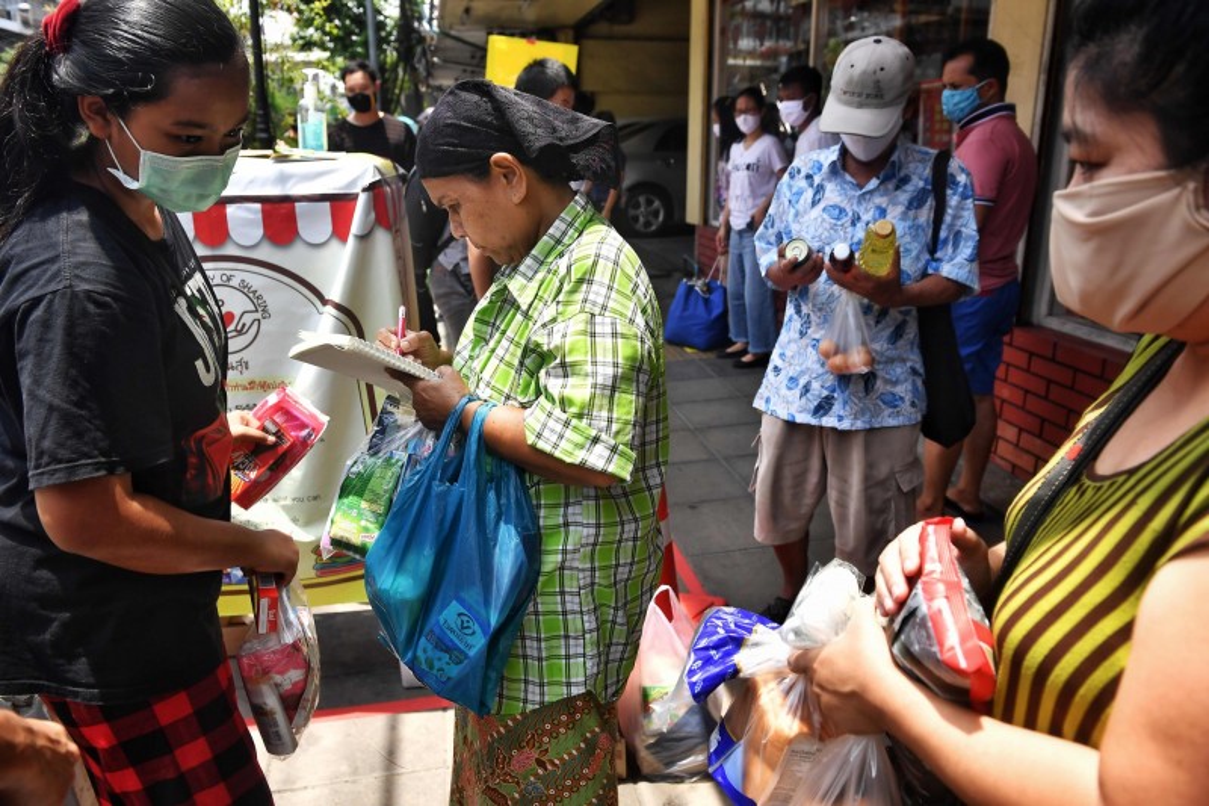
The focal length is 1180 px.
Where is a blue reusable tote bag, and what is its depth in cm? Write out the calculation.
Location: (457, 567)
Edge pixels: (448, 697), (466, 401)
Size in the image = √((466 − 448)² + (697 − 401)²) = 297 px
Physical size ≈ 50.3 cm
Distance = focal length × physical size ÷ size in the image = 1180 × 50.3 ÷ 297 = 199.8 cm
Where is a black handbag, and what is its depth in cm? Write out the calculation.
Location: (943, 348)
Edge pixels: (937, 151), (946, 445)
Size in the image = √((946 − 937)² + (445 − 151)²) = 294 px
Physical size ≈ 76.2 cm
Distance = focal length × physical size ÷ size in the image = 1180 × 76.2 ÷ 294 = 305.8 cm
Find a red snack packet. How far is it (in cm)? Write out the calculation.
Location: (945, 625)
Edge pixels: (925, 520), (960, 700)
Size in the image = √((960 − 925)² + (700 − 520)²) = 183 px
Physical size ≈ 24.0 cm
Distance = focal length × physical size ÷ size in the image = 1180 × 24.0 ÷ 183 = 154.8 cm
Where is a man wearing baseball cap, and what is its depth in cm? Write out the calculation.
Location: (889, 395)
Edge pixels: (780, 617), (889, 41)
Size in the image = √((889 − 780)² + (617 − 41)²) = 586 px
Physical size ≈ 153.5 cm
Distance = focal length × physical size ÷ size in the image = 1180 × 153.5 ÷ 586 = 309.1 cm
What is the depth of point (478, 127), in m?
2.028
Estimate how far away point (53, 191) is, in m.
1.870
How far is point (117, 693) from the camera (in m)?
1.905
